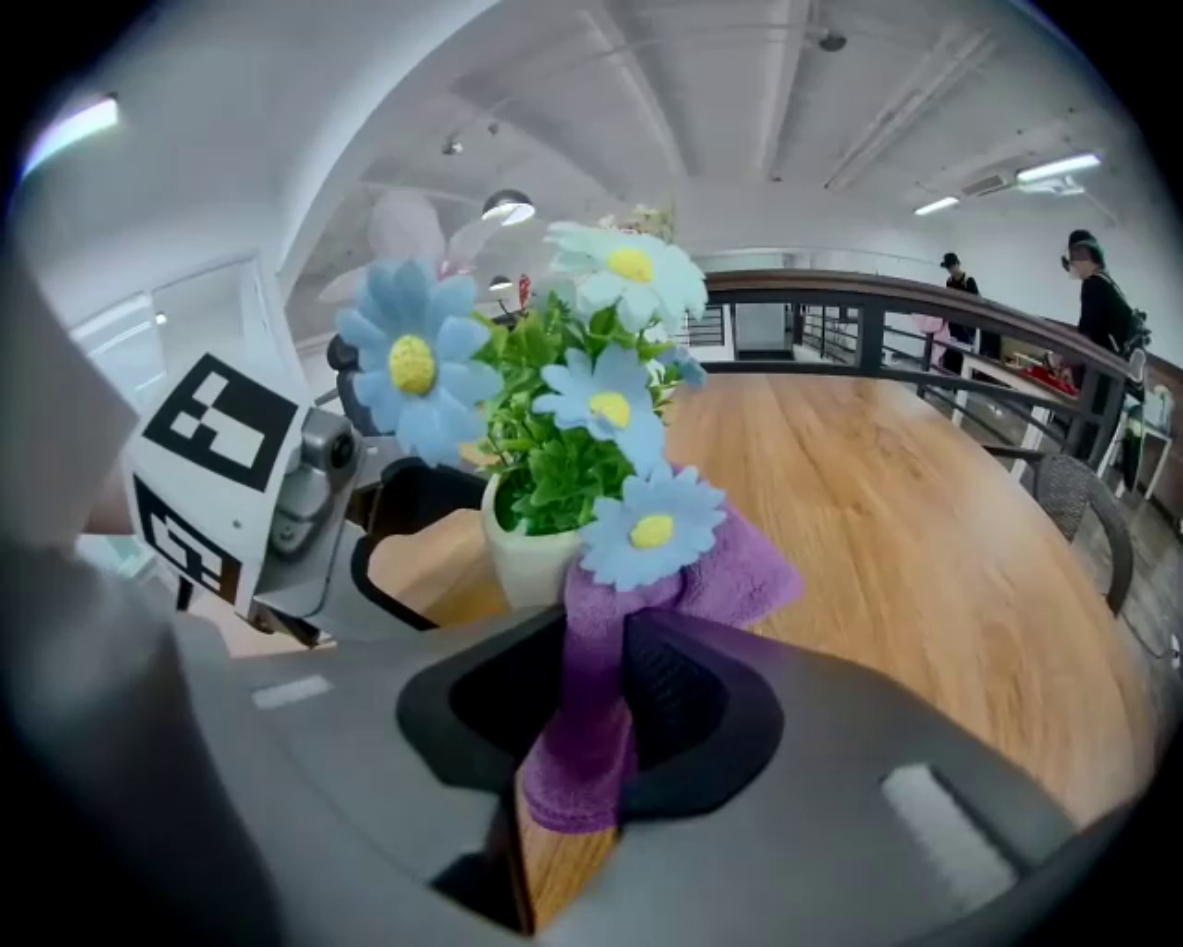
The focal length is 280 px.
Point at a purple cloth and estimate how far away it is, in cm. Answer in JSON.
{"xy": [758, 578], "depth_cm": 9.1}
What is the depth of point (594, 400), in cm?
8.8
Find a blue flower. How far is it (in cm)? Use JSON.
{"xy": [651, 533], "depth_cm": 9.4}
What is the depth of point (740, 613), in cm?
9.1
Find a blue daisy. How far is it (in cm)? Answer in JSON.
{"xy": [605, 400], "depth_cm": 8.9}
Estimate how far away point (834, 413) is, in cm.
33.0
